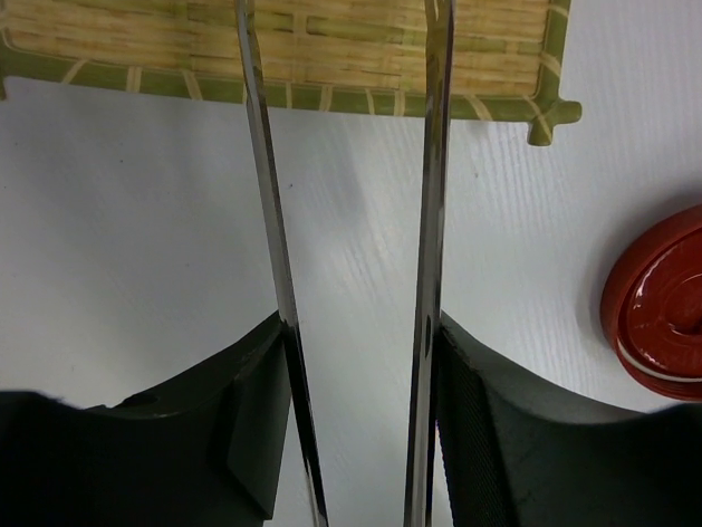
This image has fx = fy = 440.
[request] If you measured straight from the yellow mat at (328, 50) to the surface at (74, 392) with a ruler, what would you get, in cm?
[reply] 19.8
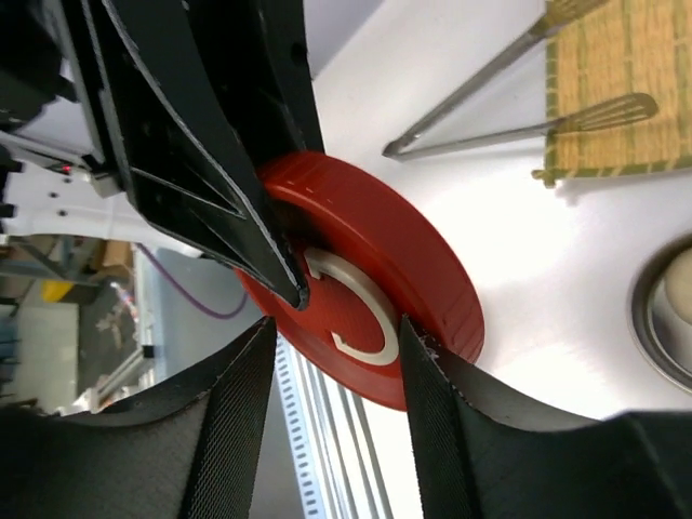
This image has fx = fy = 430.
[request] If you measured straight from the mat at (623, 54) to the surface at (640, 338) with a ruler, what would you get, in cm?
[reply] 24.0
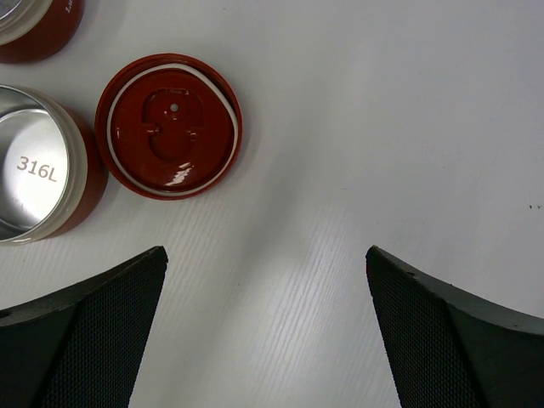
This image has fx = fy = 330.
[request] If you measured straight from the surface at (508, 22) to the red lid at (168, 126) with a ruler, what would you get, in cm?
[reply] 31.0
